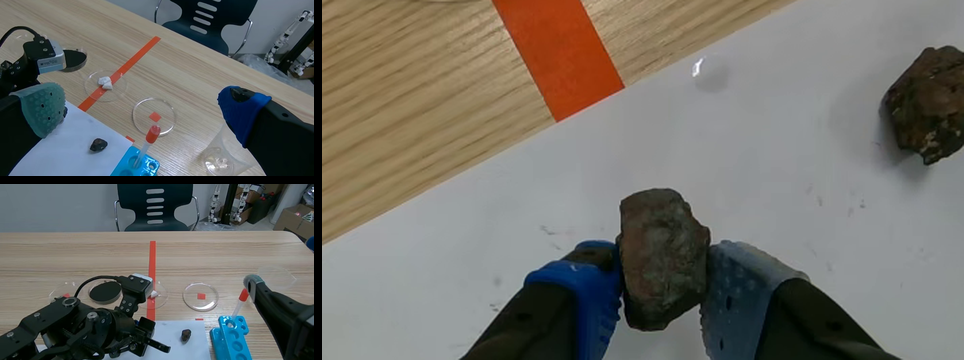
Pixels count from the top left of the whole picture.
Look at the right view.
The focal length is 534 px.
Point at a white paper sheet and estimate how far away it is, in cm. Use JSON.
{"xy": [801, 155], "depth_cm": 13.9}
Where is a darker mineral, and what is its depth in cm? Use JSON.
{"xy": [938, 103], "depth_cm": 12.5}
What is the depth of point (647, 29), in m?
0.133
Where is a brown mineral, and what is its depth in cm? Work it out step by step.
Pixel: (664, 257)
Edge pixels: (663, 189), (663, 329)
Apparent span = 329 - 189 = 140 px
Actual span ≈ 3.4 cm
Distance from the camera = focal length × actual span / apparent span = 534 × 3.4 / 140 = 13.0 cm
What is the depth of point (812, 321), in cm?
9.9
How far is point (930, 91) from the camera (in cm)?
12.6
